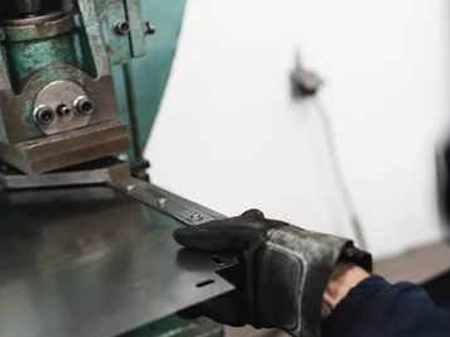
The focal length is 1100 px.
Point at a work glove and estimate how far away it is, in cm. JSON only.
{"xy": [272, 273], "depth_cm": 122.2}
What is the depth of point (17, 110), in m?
1.379
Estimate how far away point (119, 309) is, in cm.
114.2
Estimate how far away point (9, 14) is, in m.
1.416
